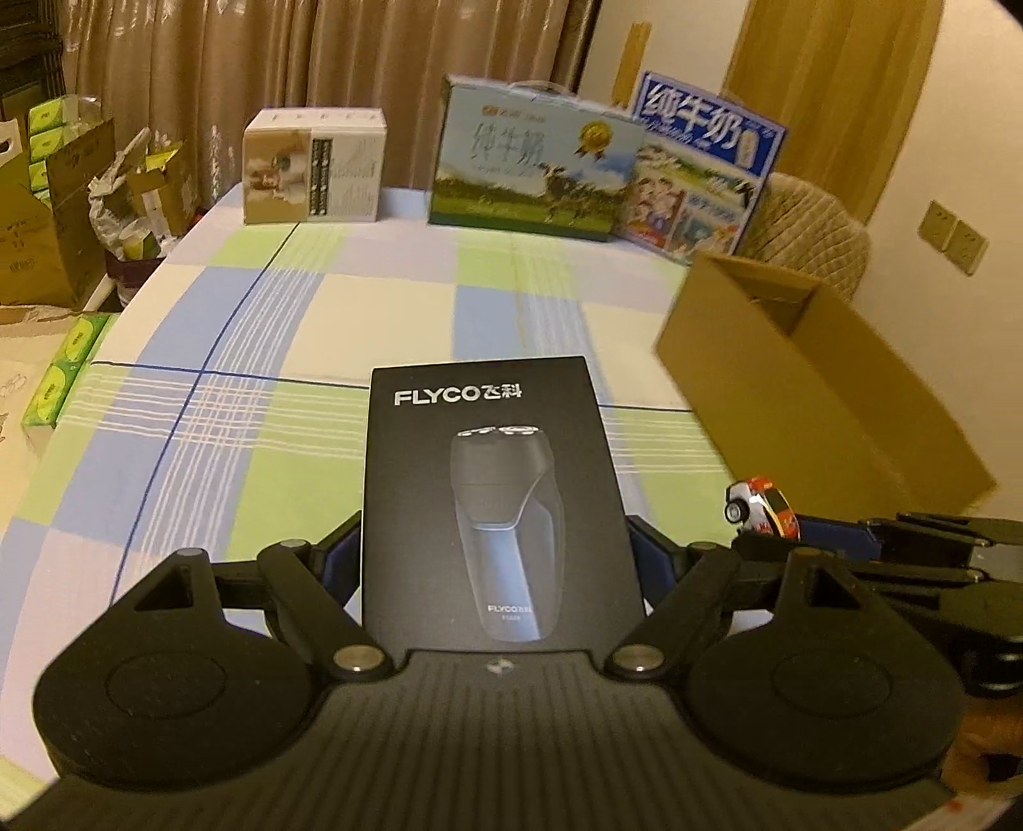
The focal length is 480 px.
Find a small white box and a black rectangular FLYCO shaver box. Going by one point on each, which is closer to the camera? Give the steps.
Small white box: pixel (314, 163), depth ≈ 50.2 cm
Black rectangular FLYCO shaver box: pixel (495, 537), depth ≈ 12.8 cm
Compare the depths: 12.8 < 50.2
Closer to the camera: black rectangular FLYCO shaver box
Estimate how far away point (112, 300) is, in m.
0.882
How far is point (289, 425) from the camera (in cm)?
33.2
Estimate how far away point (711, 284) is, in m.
0.399
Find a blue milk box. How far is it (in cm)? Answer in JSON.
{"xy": [523, 160], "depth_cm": 56.9}
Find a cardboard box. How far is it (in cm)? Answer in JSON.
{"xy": [797, 390], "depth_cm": 30.7}
